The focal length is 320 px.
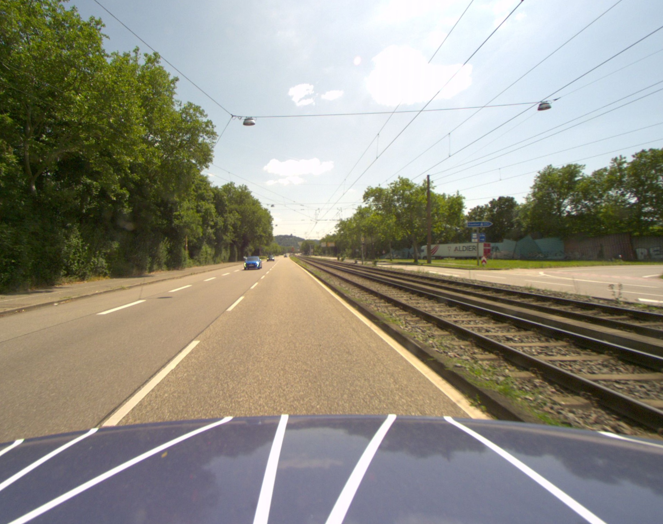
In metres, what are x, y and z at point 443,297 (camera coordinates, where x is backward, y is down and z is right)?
(-11.32, 1.18, 3.60)

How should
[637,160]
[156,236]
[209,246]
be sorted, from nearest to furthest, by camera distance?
[156,236] < [209,246] < [637,160]

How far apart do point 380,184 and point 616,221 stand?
38.0 meters

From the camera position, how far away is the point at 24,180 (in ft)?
39.9

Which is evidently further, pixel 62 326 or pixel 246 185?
pixel 246 185

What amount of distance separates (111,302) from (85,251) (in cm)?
855

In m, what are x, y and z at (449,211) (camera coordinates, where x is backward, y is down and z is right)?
(-48.84, -7.25, 16.34)

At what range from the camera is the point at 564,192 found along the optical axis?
66998mm

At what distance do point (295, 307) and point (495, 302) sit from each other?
582 centimetres

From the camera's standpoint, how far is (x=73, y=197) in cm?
1487

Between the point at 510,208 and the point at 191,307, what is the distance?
3221 inches

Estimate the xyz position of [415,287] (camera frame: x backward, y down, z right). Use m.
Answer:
(-13.68, 1.03, 3.28)

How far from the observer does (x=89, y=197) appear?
17467mm

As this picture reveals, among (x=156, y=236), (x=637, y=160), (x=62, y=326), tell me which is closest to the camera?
(x=62, y=326)

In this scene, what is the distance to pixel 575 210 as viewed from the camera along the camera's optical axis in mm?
64136

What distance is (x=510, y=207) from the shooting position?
78.5 meters

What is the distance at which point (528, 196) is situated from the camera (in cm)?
6948

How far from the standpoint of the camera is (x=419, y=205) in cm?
4562

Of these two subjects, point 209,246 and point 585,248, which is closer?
point 209,246

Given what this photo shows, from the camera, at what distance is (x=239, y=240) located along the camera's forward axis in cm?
6610

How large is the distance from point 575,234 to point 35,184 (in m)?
76.8

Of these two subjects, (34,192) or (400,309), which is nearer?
(400,309)

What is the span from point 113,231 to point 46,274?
7.17 meters
